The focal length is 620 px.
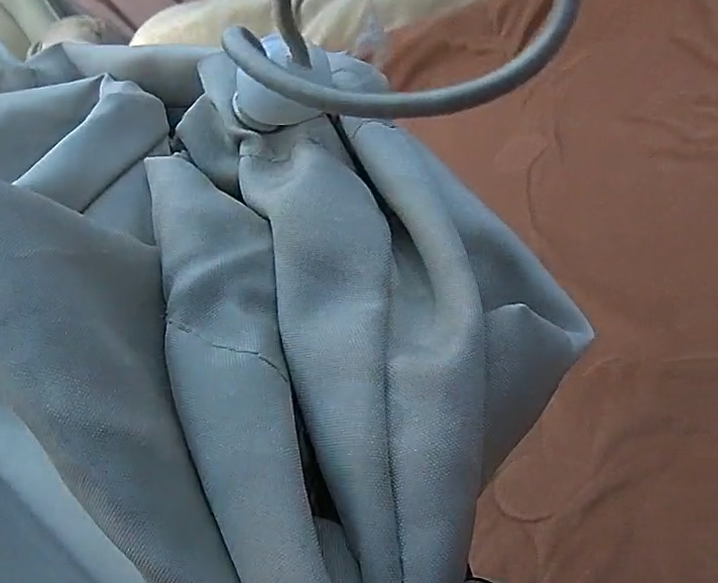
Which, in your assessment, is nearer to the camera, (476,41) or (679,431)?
(679,431)

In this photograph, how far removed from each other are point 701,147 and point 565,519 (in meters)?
0.34

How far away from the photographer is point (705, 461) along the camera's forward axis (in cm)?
28.8

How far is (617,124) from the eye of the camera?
55.0 cm

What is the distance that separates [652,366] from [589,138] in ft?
0.92

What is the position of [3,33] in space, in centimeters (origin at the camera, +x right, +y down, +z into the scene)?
(-110.4, -83.2, 161.3)

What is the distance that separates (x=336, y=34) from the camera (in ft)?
3.48

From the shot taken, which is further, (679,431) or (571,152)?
(571,152)

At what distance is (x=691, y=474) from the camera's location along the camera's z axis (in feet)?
0.94

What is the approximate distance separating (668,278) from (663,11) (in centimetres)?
39.9

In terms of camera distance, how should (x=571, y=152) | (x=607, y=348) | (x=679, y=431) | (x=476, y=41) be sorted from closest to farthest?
1. (x=679, y=431)
2. (x=607, y=348)
3. (x=571, y=152)
4. (x=476, y=41)

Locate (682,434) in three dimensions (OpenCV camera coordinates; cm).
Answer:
(18.2, 7.7, 31.0)

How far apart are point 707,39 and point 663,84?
0.09 metres

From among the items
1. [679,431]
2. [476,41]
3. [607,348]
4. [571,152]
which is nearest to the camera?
[679,431]

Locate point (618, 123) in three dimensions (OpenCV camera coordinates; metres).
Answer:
(0.250, -0.163, 0.548)

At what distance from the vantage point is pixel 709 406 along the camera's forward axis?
0.31 metres

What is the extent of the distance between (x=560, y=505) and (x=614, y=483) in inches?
1.31

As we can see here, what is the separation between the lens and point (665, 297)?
387 mm

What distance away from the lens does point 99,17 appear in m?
1.68

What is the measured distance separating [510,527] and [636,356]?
13.7 centimetres

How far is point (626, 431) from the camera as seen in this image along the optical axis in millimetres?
336

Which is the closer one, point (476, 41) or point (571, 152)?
point (571, 152)

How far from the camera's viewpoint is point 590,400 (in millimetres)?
368
